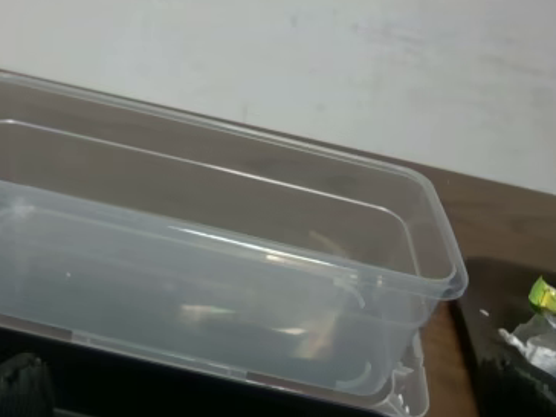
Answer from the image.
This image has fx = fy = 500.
Q1. Work out how far point (x=271, y=373) is from point (x=423, y=162).
A. 409 millimeters
B. 677 millimeters
A1. A

Q2. How far off is point (x=423, y=162) from whoever took this picture?
A. 623 millimeters
B. 424 millimeters
C. 288 millimeters
A2. A

Q3. I'd like the distance from the camera to point (x=478, y=223).
A. 1092 millimeters
B. 249 millimeters
C. 522 millimeters
A3. C

Q4. how about point (x=81, y=142), is it farther than 800 millimeters from the camera
A. No
B. Yes
A4. A

Q5. am i right that point (x=271, y=373) is further from camera than point (x=289, y=402)
A. Yes
B. No
A5. A

